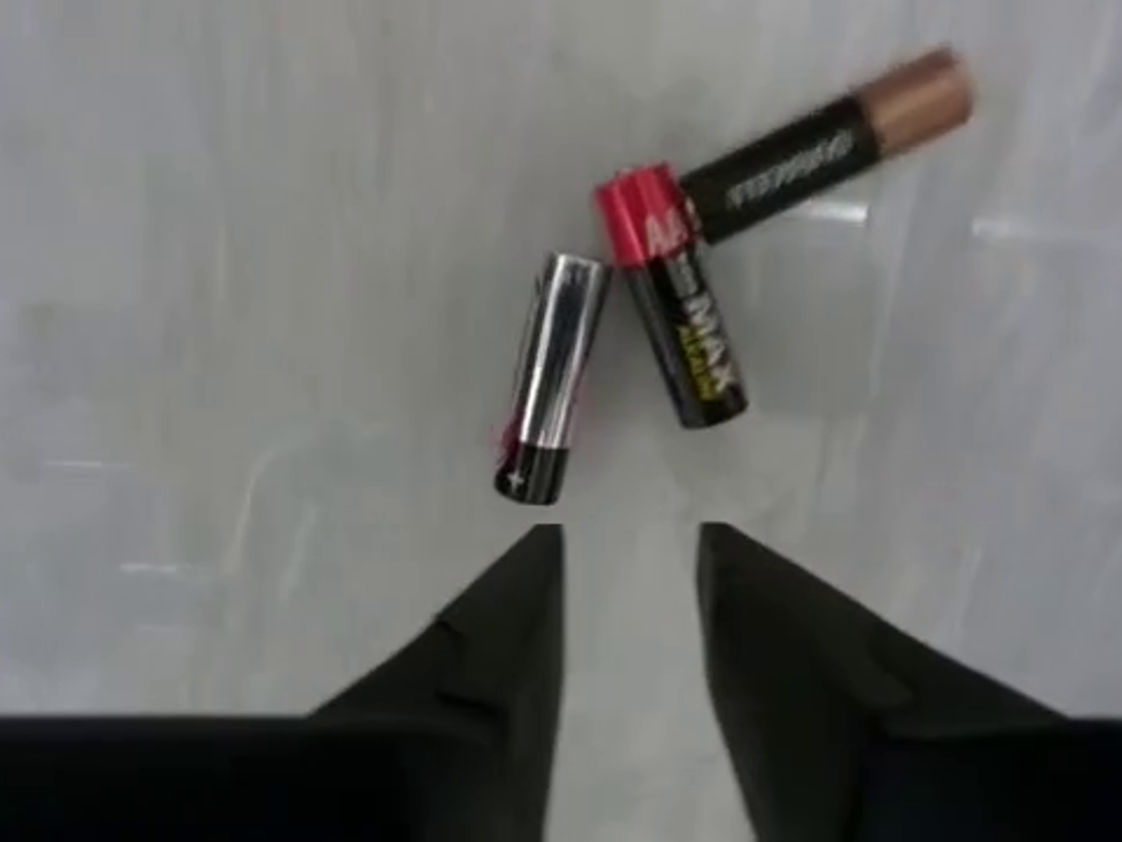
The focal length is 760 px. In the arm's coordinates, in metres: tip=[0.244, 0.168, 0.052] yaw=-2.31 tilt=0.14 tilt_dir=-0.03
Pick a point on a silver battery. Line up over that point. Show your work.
Silver battery: at (550, 373)
Where the gripper would land: (625, 471)
Gap right in the image ≈ -0.013 m
Gap up in the image ≈ 0.022 m
Image right, in the arm's axes = (cos(yaw), sin(yaw)) = (cos(-2.31), sin(-2.31)) = (-0.674, -0.739)
Image up, in the arm's axes = (-sin(yaw), cos(yaw)) = (0.739, -0.674)
Move = gap right × image right + gap up × image up = -0.013 × (-0.674, -0.739) + 0.022 × (0.739, -0.674) = (0.025, -0.005) m
Target = tip + move = (0.244, 0.168) + (0.025, -0.005) = (0.269, 0.163) m
Length of the move = √(0.025² + (-0.005)²) = 0.025 m
Already lined up (within 0.02 m)? 0.025 ≥ 0.02, so no
